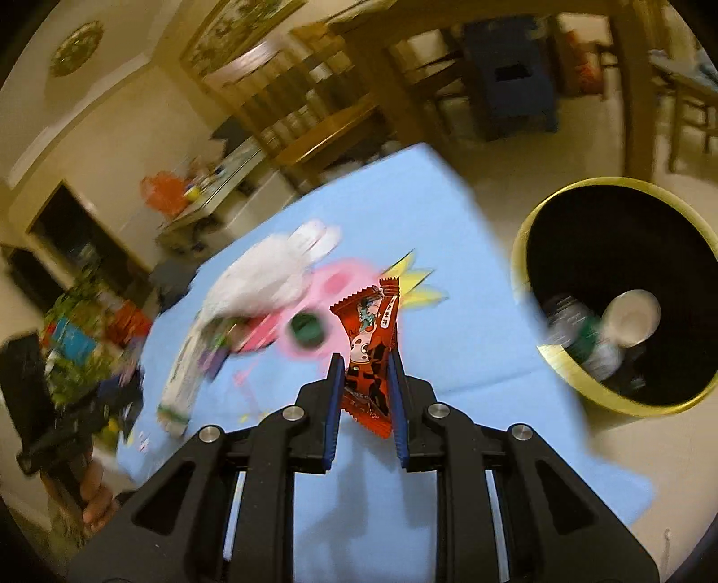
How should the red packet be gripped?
Gently, without crushing it.
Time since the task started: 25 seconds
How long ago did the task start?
The task started 25 seconds ago.
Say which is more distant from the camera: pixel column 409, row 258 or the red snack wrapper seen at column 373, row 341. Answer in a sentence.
Between pixel column 409, row 258 and the red snack wrapper seen at column 373, row 341, the one lying at greater depth is pixel column 409, row 258.
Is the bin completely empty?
No, it has items inside.
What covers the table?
The table has a light blue cover with a colourful printed design.
